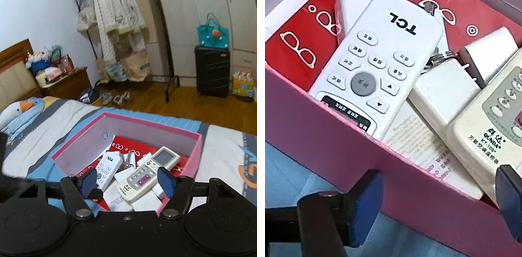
### Checking: how far is the white TCL remote seen at (378,65) from my camera right now, in centimetres? A rough figure will do.
23 cm

### Please report the distance between the lens and the spot at (382,65). Use centimetres. A rough figure will do.
23 cm

### quick q: the spot at (301,66) under 10 cm from the cam? Yes or no?
No

### Less than 28 cm from the camera: is that where the spot at (383,151) is? Yes or no?
Yes

